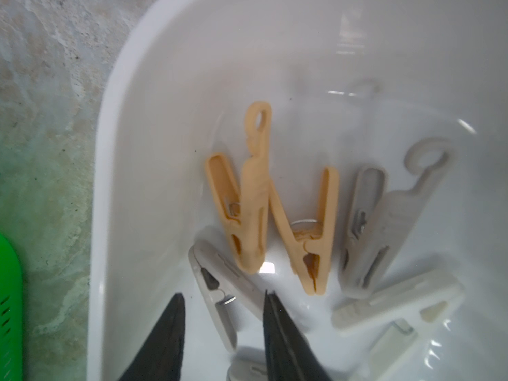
If the tan clothespin at column 308, row 243 were pushed directly away from the white clothespin at column 417, row 303, would it move to the left or right in the image?
left
If this picture were projected onto a screen, which side would the white clothespin at column 417, row 303 be on for the audience in front: right or left?
right
Suppose the image is a map with north at the bottom. Is the white clothespin at column 417, row 303 north of the tan clothespin at column 308, row 243?
yes
